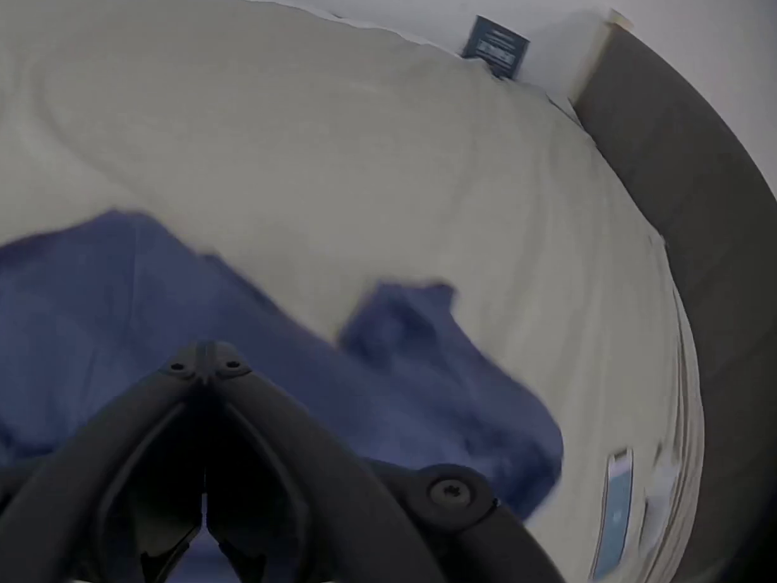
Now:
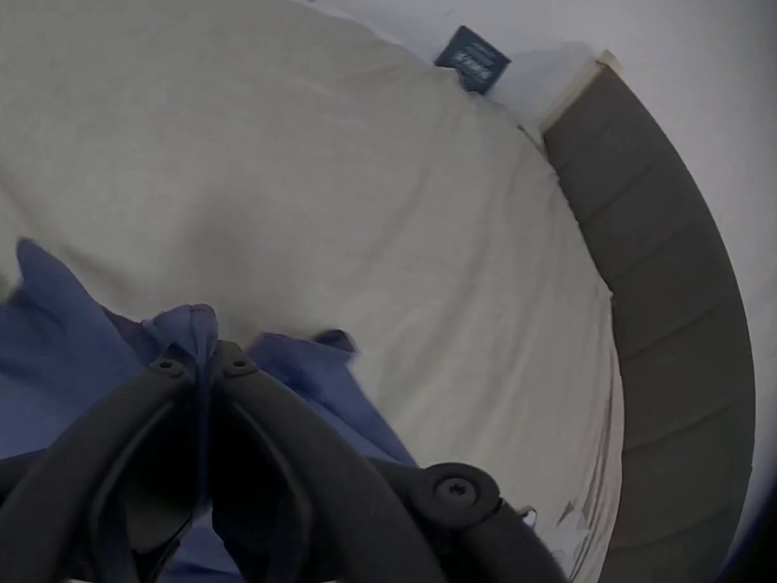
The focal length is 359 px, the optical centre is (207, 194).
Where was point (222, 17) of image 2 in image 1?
[271, 36]
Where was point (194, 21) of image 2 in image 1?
[249, 42]
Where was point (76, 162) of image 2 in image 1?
[184, 165]
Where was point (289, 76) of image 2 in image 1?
[343, 80]
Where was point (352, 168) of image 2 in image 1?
[416, 150]
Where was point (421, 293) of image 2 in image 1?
[496, 248]
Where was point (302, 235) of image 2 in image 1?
[389, 208]
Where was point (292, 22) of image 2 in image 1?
[331, 34]
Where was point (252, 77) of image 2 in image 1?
[313, 84]
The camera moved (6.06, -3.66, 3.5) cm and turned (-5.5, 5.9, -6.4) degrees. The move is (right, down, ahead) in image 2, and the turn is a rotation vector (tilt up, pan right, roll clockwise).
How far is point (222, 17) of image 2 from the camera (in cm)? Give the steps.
In image 1: (271, 36)
Lens distortion: too large to triangulate
Depth by eye ≈ 51.0 cm
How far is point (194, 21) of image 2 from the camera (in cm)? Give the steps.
In image 1: (249, 42)
Lens distortion: too large to triangulate
Depth by eye ≈ 48.2 cm
